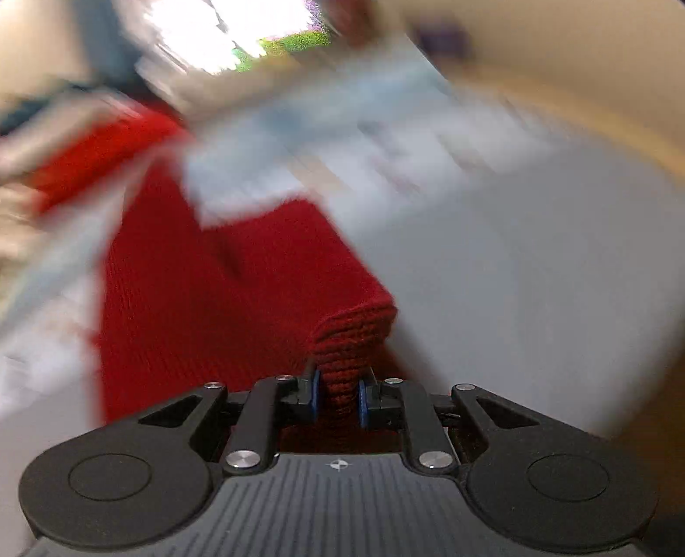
how far is it the point at pixel (x=539, y=266) to the spot at pixel (x=475, y=375)
Measure in cm.

Around 13 centimeters

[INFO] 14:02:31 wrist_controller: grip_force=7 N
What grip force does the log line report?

The log line reports a grip force of 7 N.

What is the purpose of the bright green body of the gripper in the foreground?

The gripper's body is black and dark grey, not bright green.

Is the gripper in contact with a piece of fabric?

Yes, it is.

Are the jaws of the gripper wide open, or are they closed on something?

Closed on something.

